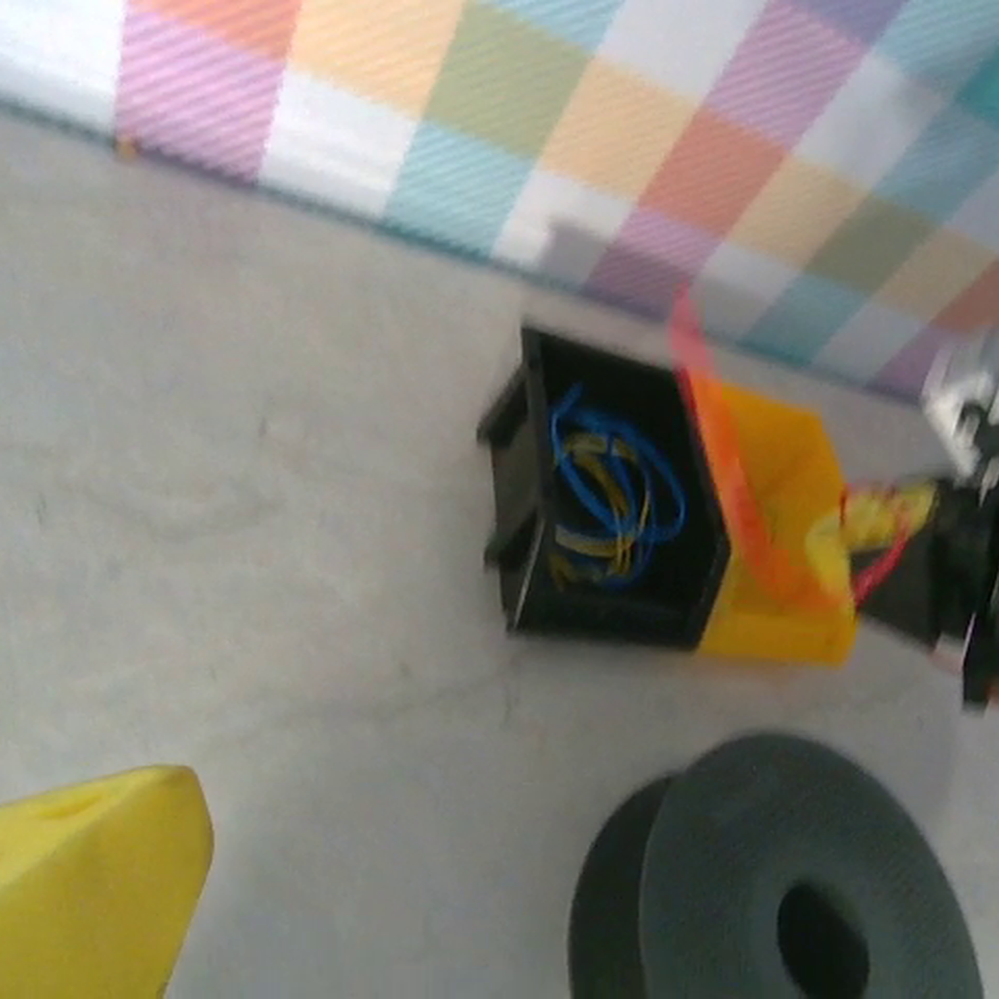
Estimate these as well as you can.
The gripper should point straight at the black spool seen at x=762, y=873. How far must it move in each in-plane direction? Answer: right: 70 millimeters, down: 246 millimeters
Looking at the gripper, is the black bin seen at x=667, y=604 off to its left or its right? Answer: right
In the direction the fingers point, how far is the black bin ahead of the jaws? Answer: 349 millimeters
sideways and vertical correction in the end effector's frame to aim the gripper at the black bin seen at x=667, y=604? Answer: right: 34 millimeters, down: 200 millimeters
